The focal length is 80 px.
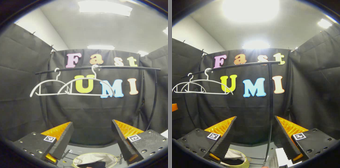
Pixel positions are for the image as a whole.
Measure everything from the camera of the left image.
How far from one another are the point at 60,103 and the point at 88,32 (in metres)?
2.83

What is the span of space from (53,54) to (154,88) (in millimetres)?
2095

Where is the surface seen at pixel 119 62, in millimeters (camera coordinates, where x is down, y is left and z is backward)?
(-446, -629, -1177)

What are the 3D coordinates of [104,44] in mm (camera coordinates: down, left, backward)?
(-1912, -818, -2705)

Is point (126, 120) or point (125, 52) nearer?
point (126, 120)

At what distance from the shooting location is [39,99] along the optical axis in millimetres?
546

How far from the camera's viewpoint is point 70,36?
8.380ft

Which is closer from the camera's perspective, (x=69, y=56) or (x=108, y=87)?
(x=108, y=87)

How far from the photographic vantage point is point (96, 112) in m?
1.01

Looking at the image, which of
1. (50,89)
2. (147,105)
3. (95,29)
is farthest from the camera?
(95,29)

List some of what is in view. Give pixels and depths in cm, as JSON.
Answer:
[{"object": "pale ceiling", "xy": [105, 30], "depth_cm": 187.6}]

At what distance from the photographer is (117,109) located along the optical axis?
965 mm

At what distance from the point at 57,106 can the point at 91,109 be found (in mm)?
548

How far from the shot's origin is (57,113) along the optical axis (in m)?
1.07

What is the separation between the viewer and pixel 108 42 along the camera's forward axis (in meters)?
2.48

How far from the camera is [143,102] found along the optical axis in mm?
882

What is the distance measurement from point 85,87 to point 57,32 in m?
3.14

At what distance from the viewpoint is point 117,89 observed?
3.410 feet
